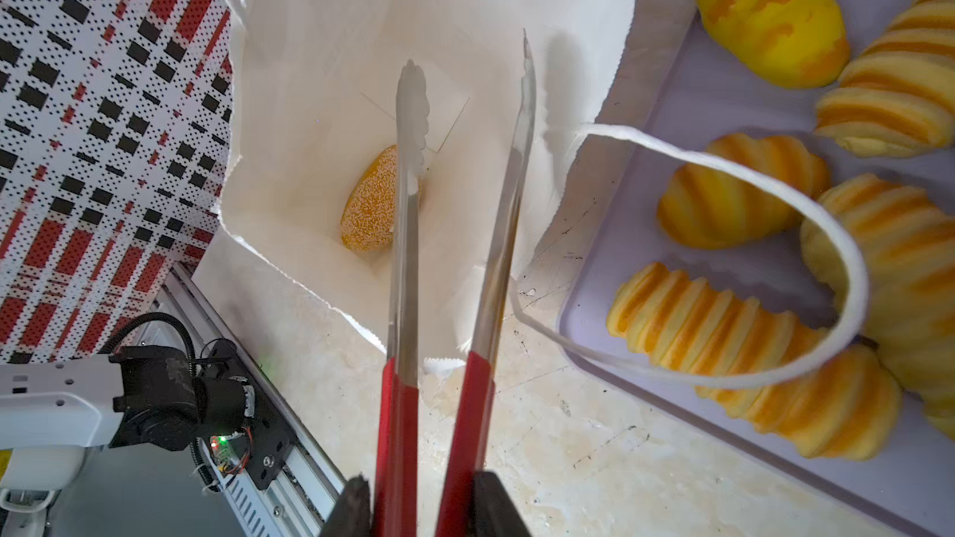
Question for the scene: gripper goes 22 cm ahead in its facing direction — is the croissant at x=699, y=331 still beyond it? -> no
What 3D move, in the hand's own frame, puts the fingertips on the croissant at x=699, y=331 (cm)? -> Move the gripper 17 cm right, 4 cm down and 13 cm forward.
